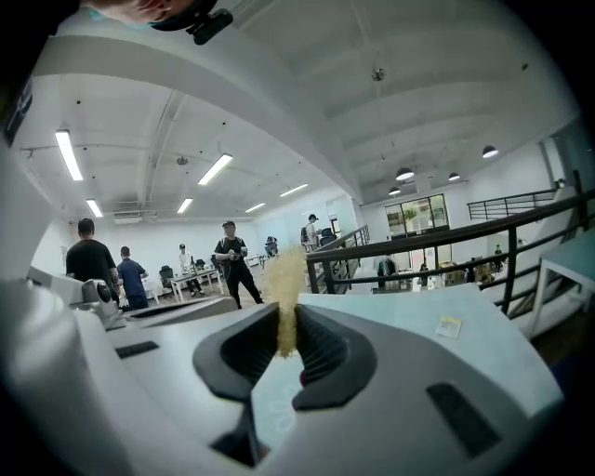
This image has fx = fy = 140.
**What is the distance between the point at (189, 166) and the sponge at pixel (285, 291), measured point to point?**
I'd say 448.2 cm.

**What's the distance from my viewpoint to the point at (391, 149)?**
367.1 cm.

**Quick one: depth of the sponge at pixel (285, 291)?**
That's 10.2 cm.

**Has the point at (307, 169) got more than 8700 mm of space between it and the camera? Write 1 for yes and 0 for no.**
0

